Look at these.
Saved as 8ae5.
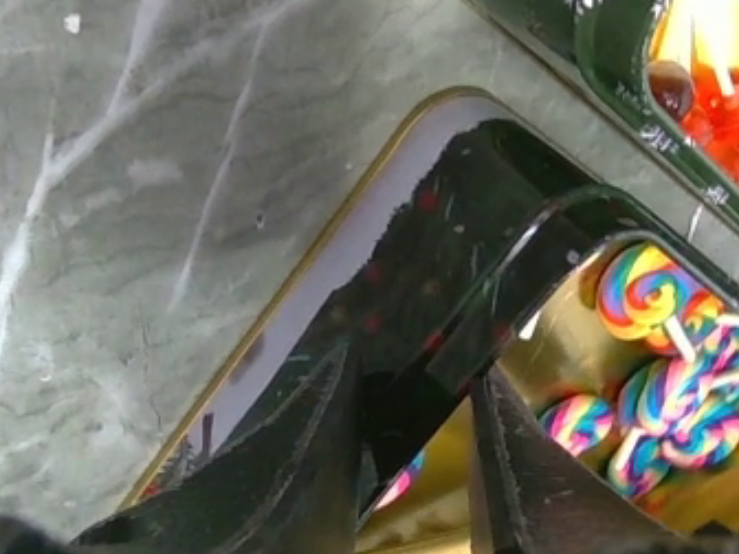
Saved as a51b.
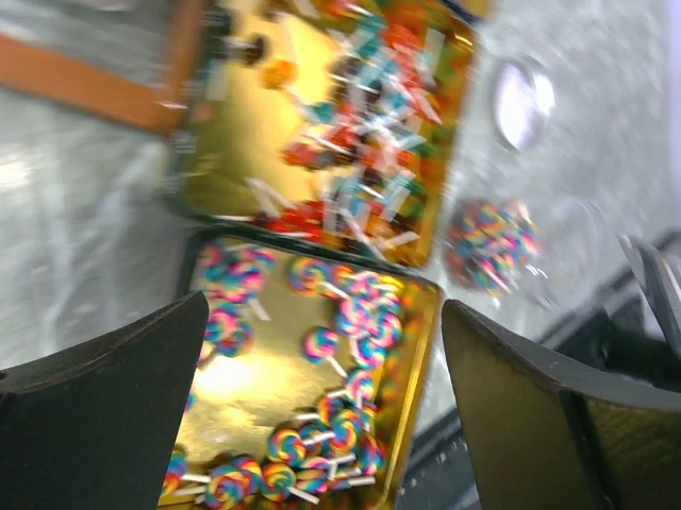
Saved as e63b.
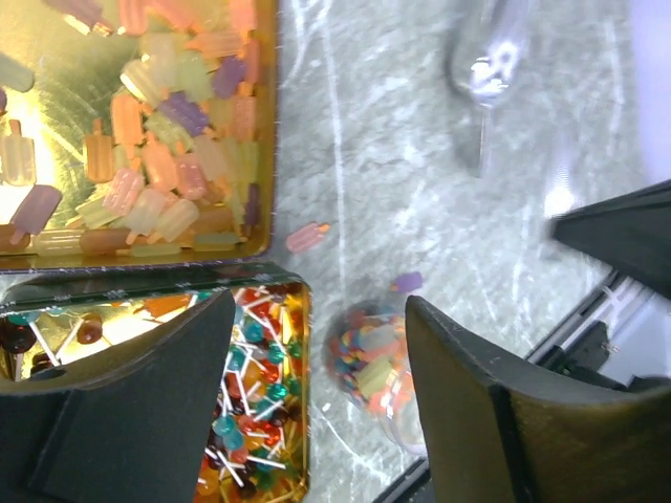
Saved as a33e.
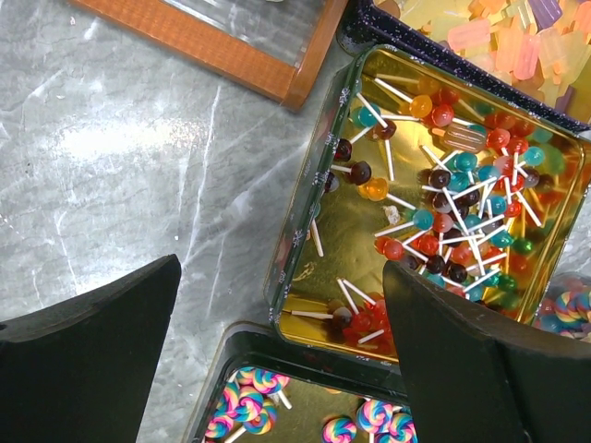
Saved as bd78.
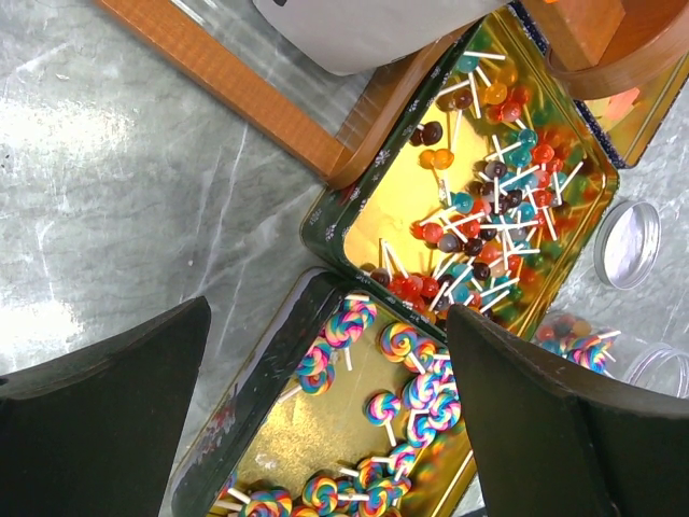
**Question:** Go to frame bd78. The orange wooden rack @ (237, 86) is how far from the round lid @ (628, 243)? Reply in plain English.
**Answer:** Straight line: 396 mm.

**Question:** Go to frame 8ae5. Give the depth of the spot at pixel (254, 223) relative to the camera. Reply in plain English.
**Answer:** Somewhere near 170 mm.

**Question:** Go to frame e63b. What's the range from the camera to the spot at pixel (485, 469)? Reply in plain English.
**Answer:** Somewhere near 70 mm.

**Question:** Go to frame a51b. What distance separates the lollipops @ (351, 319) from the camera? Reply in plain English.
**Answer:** I'd say 293 mm.

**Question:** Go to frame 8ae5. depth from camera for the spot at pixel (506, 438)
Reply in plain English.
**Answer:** I'd estimate 102 mm.

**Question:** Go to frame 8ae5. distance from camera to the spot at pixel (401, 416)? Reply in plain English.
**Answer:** It's roughly 144 mm from the lens.

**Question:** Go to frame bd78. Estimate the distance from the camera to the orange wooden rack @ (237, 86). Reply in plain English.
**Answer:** Maybe 203 mm.

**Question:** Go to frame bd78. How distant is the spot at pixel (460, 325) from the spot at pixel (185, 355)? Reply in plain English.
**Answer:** Roughly 85 mm.

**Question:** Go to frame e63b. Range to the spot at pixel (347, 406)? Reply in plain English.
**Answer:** Depth: 368 mm.

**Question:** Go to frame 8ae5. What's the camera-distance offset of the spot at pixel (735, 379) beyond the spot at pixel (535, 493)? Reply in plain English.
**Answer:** Approximately 154 mm.

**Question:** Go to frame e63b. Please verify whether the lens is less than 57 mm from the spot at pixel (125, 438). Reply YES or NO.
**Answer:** NO

